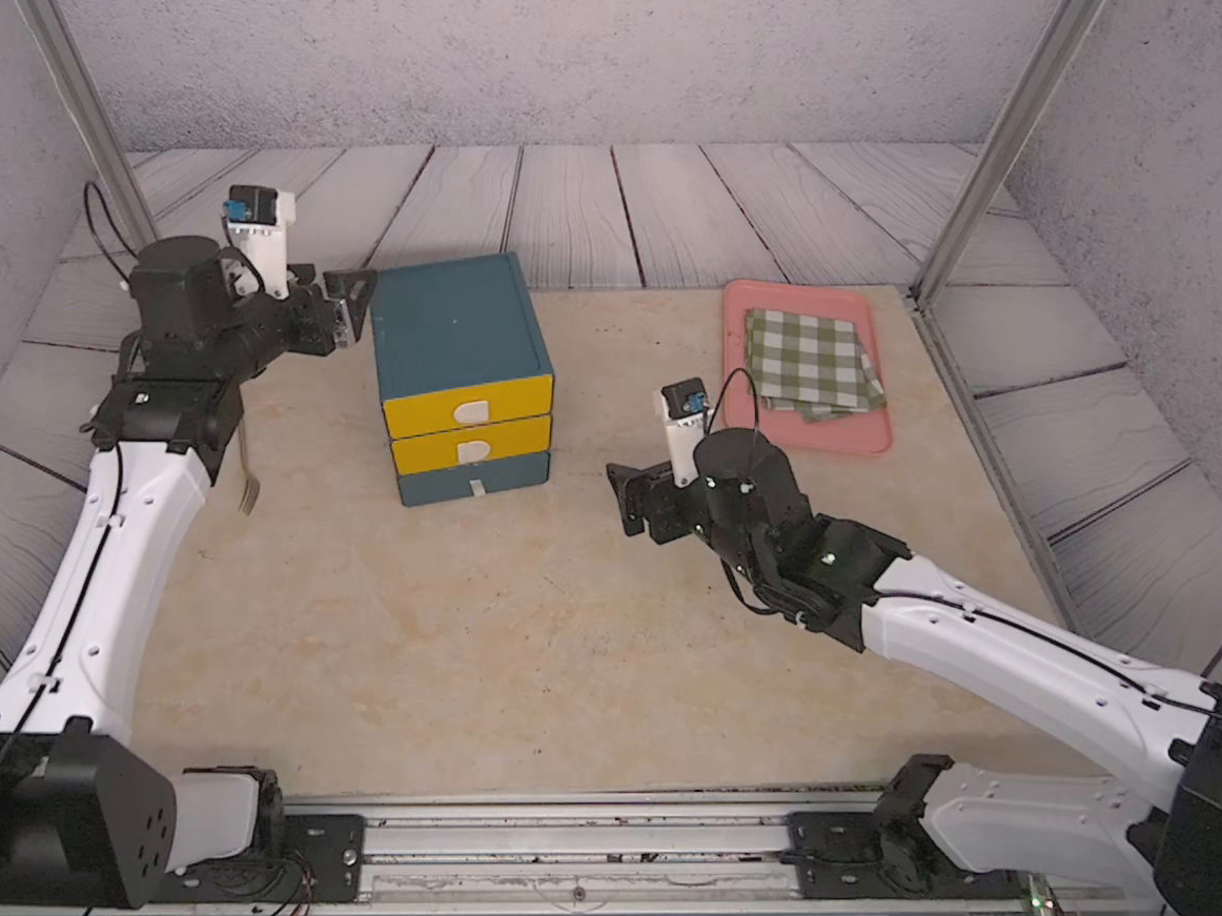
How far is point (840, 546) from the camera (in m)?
0.59
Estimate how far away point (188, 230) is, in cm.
118.0
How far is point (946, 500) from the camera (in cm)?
100.7
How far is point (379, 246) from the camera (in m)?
1.21
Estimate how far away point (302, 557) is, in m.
0.96
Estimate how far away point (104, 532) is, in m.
0.47
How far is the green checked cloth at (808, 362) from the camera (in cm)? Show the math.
Edges: (746, 362), (871, 362)
Actual size ≈ 17.7 cm
Size in the image = 871 - 746 = 125 px
Focal length ≈ 790 px
Depth = focal length · actual size / size in the image = 790 · 17.7 / 125 = 111.9 cm
